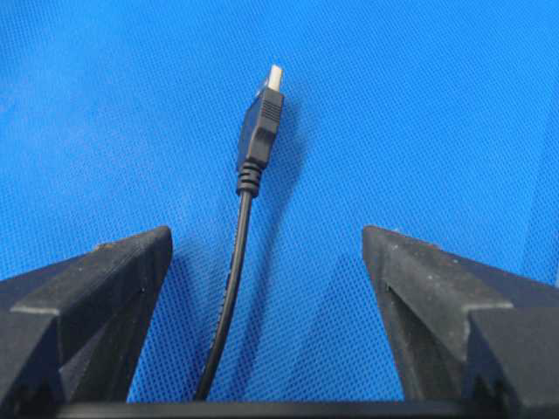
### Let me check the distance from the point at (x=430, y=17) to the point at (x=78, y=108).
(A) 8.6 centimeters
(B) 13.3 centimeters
(B)

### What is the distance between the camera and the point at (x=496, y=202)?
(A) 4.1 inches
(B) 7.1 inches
(B)

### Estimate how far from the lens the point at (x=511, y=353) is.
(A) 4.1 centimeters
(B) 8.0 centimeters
(B)

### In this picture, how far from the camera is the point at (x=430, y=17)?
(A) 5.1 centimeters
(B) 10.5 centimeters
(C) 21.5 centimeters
(C)

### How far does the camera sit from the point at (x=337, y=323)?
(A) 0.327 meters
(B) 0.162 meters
(B)

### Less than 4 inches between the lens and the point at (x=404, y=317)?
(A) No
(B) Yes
(A)

